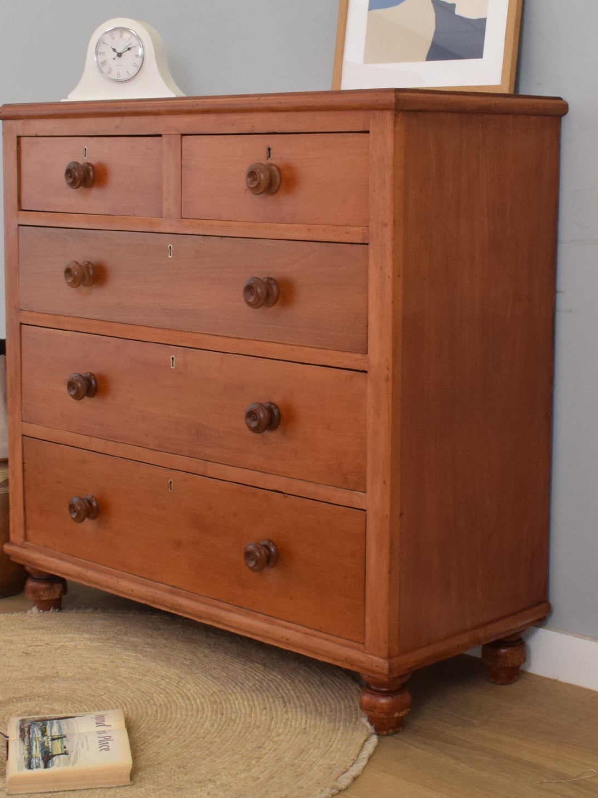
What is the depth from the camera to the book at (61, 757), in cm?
159.0
